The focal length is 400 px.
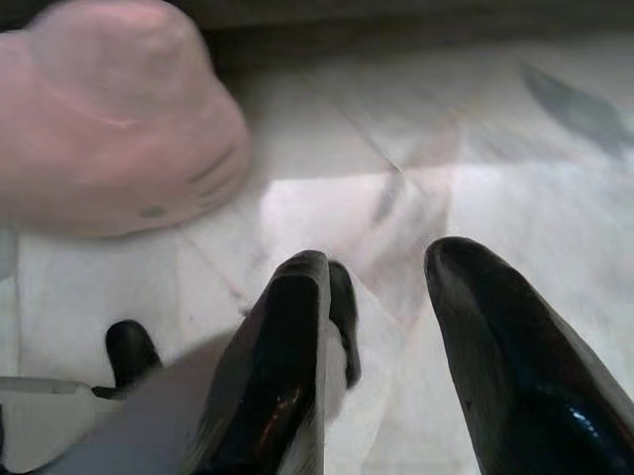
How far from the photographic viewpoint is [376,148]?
0.654 metres

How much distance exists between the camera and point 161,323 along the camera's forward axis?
0.639m

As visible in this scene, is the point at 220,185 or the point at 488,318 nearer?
the point at 488,318

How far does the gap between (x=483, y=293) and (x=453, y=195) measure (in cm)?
60.3

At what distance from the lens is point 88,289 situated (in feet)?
2.117

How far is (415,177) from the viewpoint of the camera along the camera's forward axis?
64.4 cm

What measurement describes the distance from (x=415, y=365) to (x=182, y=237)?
41.9 centimetres

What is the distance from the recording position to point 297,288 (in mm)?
73

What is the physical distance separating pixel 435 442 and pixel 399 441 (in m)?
0.054

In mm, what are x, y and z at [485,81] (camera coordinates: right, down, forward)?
(286, -255, 676)

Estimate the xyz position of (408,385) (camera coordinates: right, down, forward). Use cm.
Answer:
(13.9, 23.6, 60.7)

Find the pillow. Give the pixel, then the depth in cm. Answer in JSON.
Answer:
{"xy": [109, 119], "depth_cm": 36.9}

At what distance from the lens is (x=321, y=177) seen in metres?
0.650

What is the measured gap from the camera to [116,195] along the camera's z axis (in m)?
0.452

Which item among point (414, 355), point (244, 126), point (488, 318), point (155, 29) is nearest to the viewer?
point (488, 318)

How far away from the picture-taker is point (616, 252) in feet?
2.064

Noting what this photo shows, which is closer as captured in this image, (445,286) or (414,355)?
(445,286)

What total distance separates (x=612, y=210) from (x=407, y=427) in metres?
0.475
